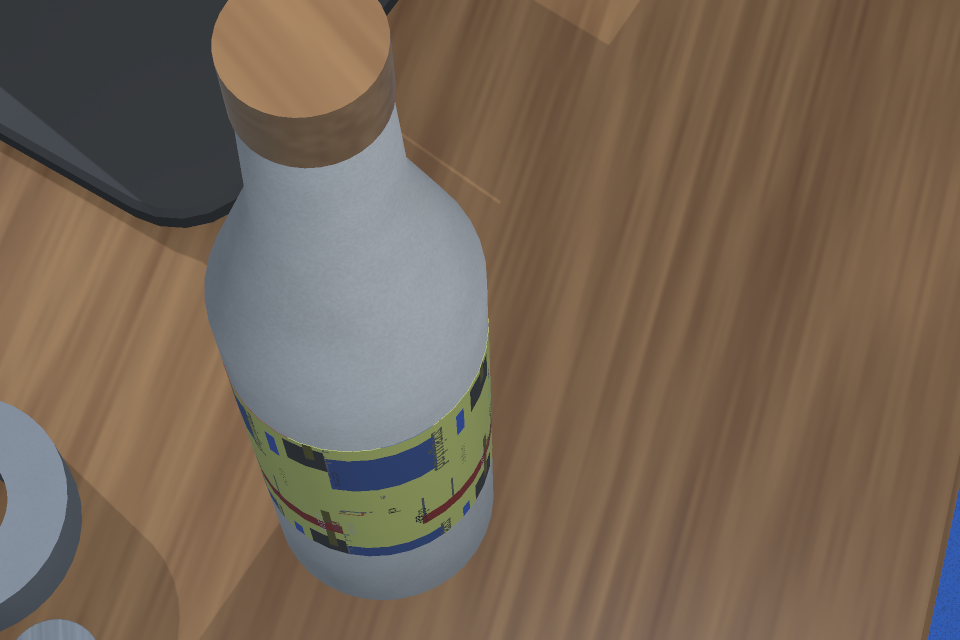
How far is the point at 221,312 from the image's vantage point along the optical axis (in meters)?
0.391

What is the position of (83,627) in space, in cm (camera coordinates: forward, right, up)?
(51.2, -10.7, -8.3)

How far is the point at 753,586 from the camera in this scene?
51.6 cm

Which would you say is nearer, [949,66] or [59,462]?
[59,462]

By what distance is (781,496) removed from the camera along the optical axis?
1.728 ft

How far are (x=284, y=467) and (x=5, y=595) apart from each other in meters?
0.108

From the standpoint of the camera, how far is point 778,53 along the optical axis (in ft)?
1.923

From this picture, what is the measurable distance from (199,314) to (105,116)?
0.225ft

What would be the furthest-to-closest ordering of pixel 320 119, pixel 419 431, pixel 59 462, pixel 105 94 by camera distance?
pixel 105 94, pixel 59 462, pixel 419 431, pixel 320 119

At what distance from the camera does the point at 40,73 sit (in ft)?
1.889

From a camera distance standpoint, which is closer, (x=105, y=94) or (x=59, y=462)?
(x=59, y=462)

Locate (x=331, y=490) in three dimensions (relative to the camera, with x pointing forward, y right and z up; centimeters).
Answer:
(43.6, -3.4, -3.9)

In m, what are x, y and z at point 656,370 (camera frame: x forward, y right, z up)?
(0.543, 0.050, -0.014)

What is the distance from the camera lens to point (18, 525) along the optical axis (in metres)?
0.507

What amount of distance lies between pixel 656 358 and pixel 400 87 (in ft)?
0.387

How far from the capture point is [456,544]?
1.634 ft

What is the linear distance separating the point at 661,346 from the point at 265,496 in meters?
0.120

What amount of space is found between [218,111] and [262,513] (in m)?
0.125

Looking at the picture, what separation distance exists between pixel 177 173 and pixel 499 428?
0.122 m

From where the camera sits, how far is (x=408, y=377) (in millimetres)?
388

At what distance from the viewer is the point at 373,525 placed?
1.502 feet

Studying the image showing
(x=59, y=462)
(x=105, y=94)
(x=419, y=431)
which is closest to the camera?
(x=419, y=431)
